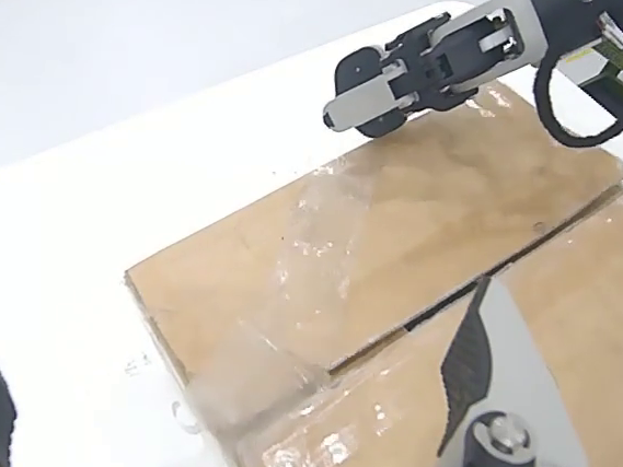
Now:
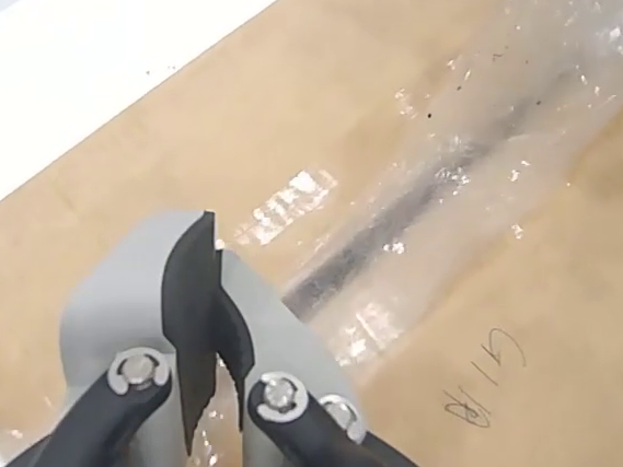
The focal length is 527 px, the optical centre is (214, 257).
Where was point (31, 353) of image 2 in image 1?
[212, 346]
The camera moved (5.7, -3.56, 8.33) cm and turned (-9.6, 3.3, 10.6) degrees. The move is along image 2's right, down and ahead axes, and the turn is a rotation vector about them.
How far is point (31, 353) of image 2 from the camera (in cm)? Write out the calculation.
Match in image 1: (212, 346)
Lens distortion: small
Without the rotation = (212, 346) rotated by (9.6, -3.3, -10.6) degrees = (190, 259)
Parallax in x = 190 - 31 = 159 px
Pixels from centre = 190 - 214 = -24 px
Depth = (focal length * move right - pixels from centre * move ahead) / parallax = (527 * 5.7 - (-24) * 8.33) / 159 = (3003.9 - (-199.92)) / 159 = 3203.82 / 159 = 20.1 cm
